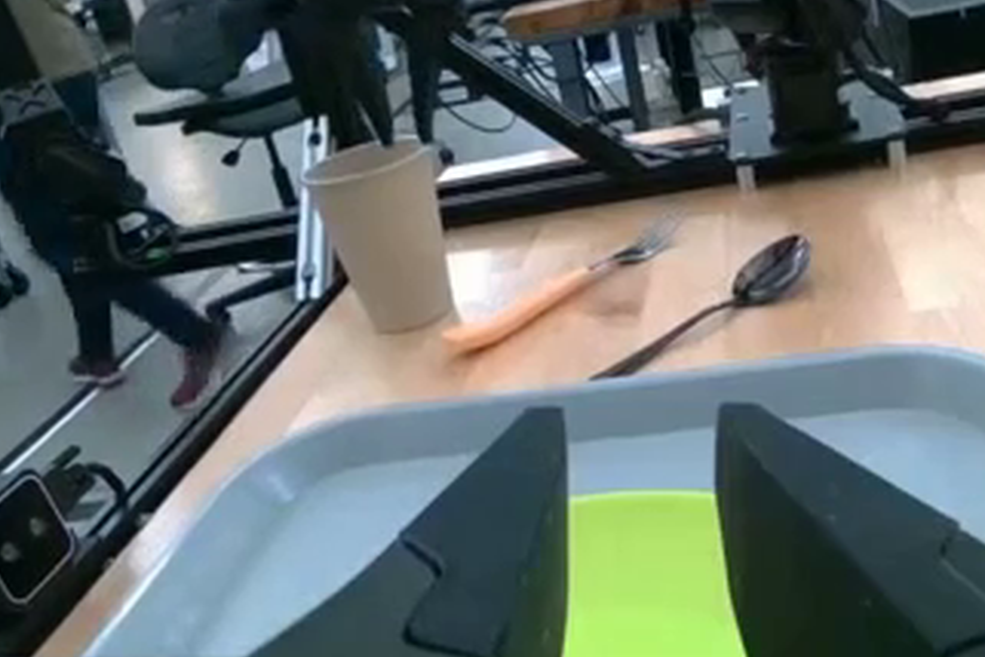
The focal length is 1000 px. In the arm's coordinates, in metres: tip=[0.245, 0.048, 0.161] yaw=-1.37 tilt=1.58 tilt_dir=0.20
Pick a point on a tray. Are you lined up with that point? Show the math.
Tray: pixel (928, 412)
Going straight down, the gripper lands: below the image
Offset right in the image ≈ 0.108 m
Offset up in the image ≈ 0.271 m
Image right, in the arm's axes = (cos(yaw), sin(yaw)) = (cos(-1.37), sin(-1.37)) = (0.199, -0.980)
Image up, in the arm's axes = (-sin(yaw), cos(yaw)) = (0.980, 0.199)
Move = offset right × image right + offset up × image up = 0.108 × (0.199, -0.980) + 0.271 × (0.980, 0.199) = (0.287, -0.052) m
Goal = tip + move = (0.245, 0.048) + (0.287, -0.052) = (0.532, -0.004) m
Length of the move = √(0.287² + (-0.052)²) = 0.292 m
Lined up (within 0.02 m)? 0.292 ≥ 0.02, so no
